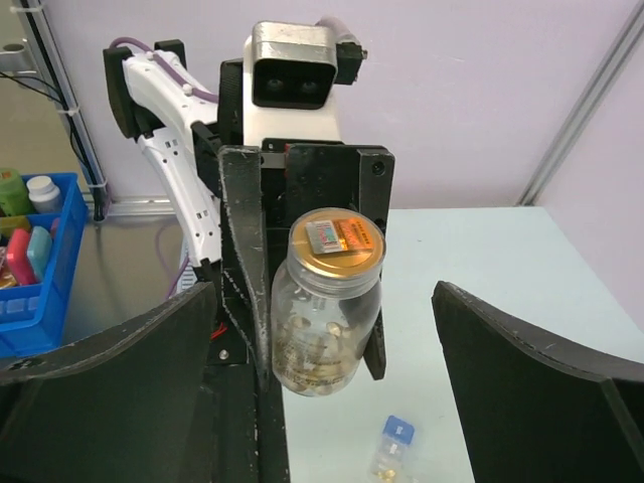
the jar @ x=327, y=312 depth from viewpoint (cm): 17
the small vial @ x=392, y=448 camera depth (cm): 54
the spot at pixel x=466, y=177 minus the spot at pixel x=326, y=280 depth (cm): 80
depth order the spot at pixel x=585, y=131 vs the spot at pixel x=333, y=346 - farther: spot at pixel x=585, y=131
the spot at pixel x=49, y=199 camera range (cm): 71
